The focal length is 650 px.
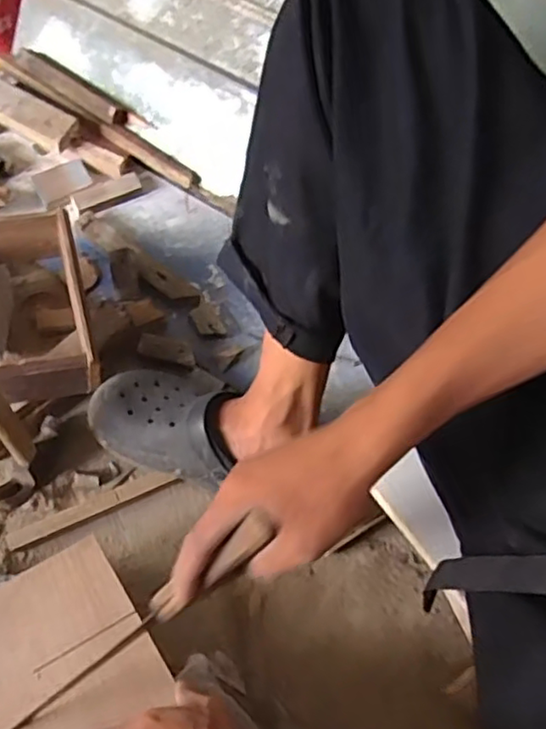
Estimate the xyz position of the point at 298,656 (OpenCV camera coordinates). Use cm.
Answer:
(2.5, 31.9, 67.8)

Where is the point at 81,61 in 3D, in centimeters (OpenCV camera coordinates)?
(-28.6, -43.2, 96.8)

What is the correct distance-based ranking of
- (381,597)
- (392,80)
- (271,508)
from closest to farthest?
(271,508) < (392,80) < (381,597)

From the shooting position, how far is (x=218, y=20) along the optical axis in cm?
91.4

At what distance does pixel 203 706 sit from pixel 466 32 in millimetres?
563

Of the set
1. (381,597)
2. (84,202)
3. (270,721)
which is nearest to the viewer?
(270,721)

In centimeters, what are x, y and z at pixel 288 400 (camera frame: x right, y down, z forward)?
(1.1, 4.0, 65.1)

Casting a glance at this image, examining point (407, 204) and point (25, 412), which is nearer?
point (407, 204)

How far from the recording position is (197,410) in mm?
695

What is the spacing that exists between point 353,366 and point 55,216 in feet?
1.327

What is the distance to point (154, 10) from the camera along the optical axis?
946 millimetres

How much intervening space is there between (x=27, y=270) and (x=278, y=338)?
0.433 metres

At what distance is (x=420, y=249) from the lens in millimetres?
536

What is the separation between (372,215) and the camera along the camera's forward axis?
54.2 cm

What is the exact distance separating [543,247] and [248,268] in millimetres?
312

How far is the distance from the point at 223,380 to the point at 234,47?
447mm

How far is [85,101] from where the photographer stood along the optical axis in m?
0.955

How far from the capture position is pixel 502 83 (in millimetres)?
533

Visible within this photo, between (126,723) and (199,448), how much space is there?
28.1cm

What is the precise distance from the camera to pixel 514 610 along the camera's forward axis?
1.373 feet

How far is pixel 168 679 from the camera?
0.571 m

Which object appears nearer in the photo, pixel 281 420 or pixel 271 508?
pixel 271 508

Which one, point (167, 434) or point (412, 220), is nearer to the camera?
point (412, 220)
